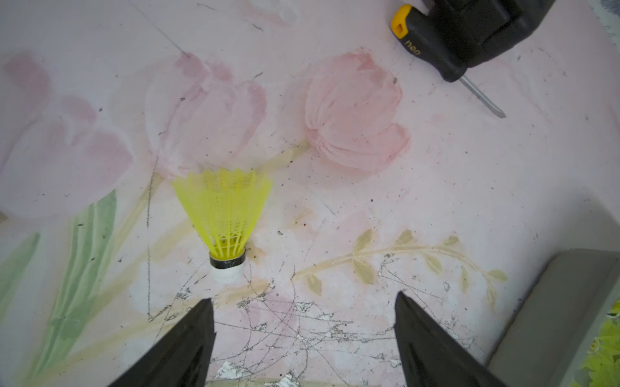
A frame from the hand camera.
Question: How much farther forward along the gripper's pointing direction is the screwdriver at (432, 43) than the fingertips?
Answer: 17.4 centimeters from the fingertips.

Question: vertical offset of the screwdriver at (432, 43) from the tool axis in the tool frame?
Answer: You'd move 11.0 centimeters up.

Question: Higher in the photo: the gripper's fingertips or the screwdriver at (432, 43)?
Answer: The screwdriver at (432, 43) is higher in the photo.

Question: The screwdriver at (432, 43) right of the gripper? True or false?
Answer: true

